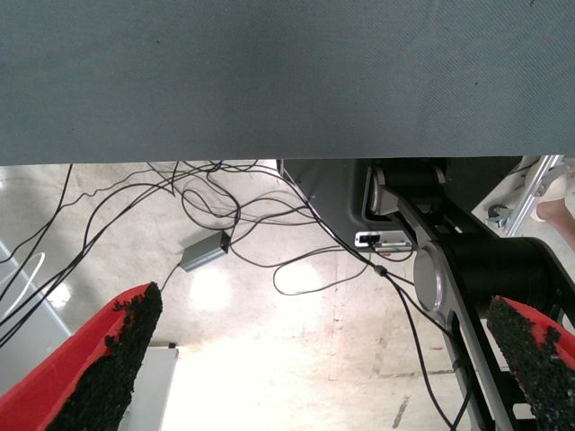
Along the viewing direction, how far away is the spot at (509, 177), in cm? Maybe 128.1 centimeters.
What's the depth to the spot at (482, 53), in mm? Roughly 169 millimeters from the viewpoint.
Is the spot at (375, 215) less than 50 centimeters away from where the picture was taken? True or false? False.
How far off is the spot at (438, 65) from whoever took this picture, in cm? Looks like 17.1 centimeters.
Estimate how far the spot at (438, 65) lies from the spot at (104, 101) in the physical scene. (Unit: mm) They're about 168 millimeters apart.
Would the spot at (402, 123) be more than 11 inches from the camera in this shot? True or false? False.
